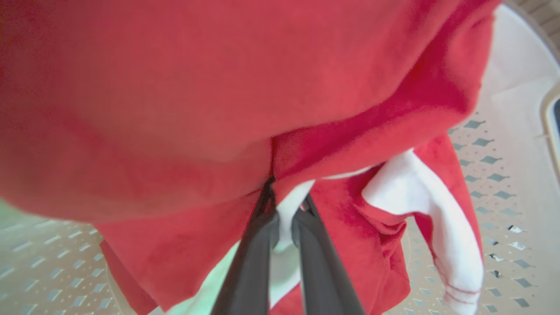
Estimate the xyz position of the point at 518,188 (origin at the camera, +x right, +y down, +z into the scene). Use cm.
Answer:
(13.8, 1.3, 11.7)

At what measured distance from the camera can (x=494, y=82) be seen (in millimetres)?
104

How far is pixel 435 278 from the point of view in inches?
6.99

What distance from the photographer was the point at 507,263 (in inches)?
5.31

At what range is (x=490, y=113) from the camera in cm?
11.3

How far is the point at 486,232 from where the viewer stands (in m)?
0.143

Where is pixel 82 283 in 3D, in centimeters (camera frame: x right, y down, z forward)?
(-13.4, 7.9, 13.7)

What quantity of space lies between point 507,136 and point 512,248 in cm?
7.8

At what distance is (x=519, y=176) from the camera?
0.115 meters

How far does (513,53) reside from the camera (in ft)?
0.301

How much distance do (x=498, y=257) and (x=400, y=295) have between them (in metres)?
0.075

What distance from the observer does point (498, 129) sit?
11.4cm

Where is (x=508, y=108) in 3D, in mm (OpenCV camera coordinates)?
(119, -30, 106)

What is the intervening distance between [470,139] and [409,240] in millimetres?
111

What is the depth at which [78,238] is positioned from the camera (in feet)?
0.418

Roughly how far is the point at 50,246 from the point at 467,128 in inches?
9.68
